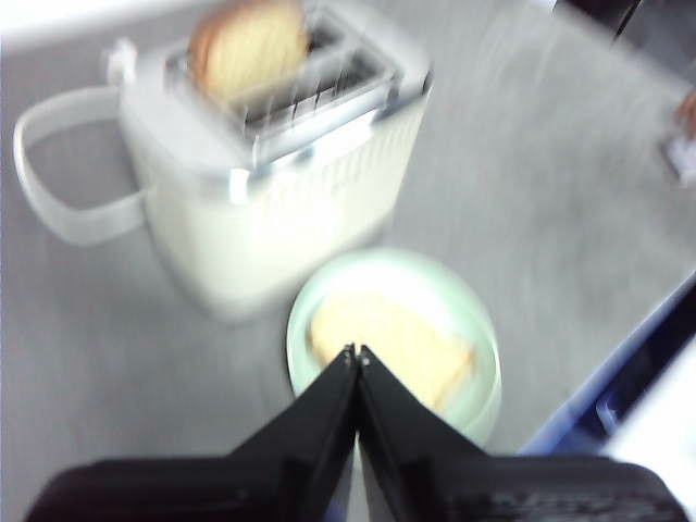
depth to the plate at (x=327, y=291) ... 49.5 centimetres.
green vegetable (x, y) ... Not found.
